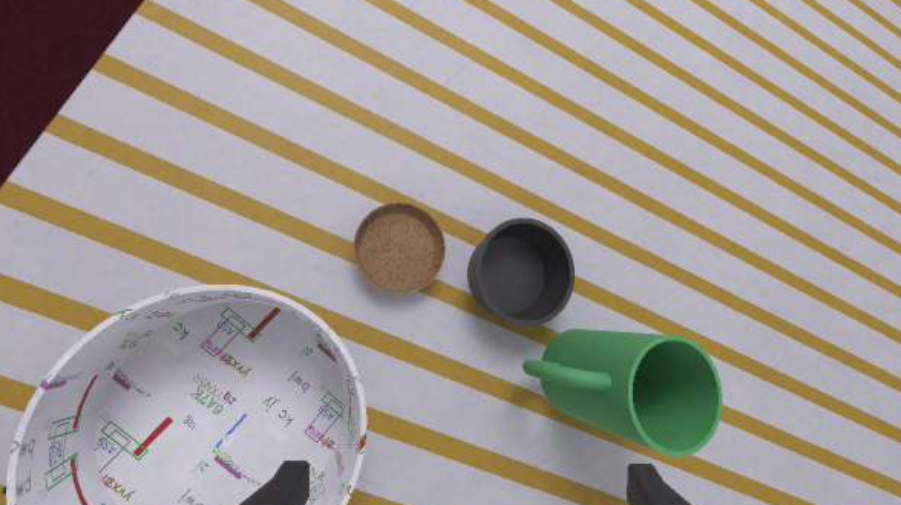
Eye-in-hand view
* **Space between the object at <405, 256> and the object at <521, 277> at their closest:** 2.0 cm
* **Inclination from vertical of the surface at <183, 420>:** 90 degrees
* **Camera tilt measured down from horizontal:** 73 degrees
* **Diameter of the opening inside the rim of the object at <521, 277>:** 7.0 cm
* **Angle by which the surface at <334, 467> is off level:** 84 degrees
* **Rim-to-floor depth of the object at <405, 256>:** 1.2 cm
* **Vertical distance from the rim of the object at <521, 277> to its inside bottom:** 3.3 cm
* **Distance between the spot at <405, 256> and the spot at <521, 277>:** 9.3 cm
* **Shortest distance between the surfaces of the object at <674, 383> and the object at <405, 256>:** 8.5 cm
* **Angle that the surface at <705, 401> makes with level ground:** 90 degrees
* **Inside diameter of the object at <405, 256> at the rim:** 6.4 cm
